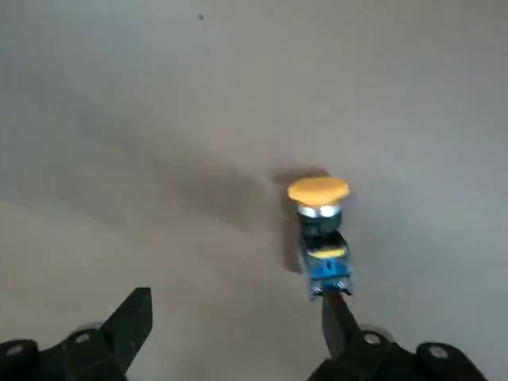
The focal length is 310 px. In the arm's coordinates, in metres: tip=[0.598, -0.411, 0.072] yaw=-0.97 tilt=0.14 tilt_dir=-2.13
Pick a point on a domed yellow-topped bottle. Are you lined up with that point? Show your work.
Domed yellow-topped bottle: pixel (322, 233)
Going straight down, the gripper lands at: (240, 237)
Error right in the image ≈ 0.055 m
Error up in the image ≈ 0.011 m
Image right, in the arm's axes = (cos(yaw), sin(yaw)) = (cos(-0.97), sin(-0.97)) = (0.565, -0.825)
Image up, in the arm's axes = (-sin(yaw), cos(yaw)) = (0.825, 0.565)
Move = error right × image right + error up × image up = 0.055 × (0.565, -0.825) + 0.011 × (0.825, 0.565) = (0.040, -0.039) m
Goal = tip + move = (0.598, -0.411) + (0.040, -0.039) = (0.638, -0.450) m
Length of the move = √(0.040² + (-0.039)²) = 0.056 m
Lined up (within 0.02 m)? 0.056 ≥ 0.02, so no
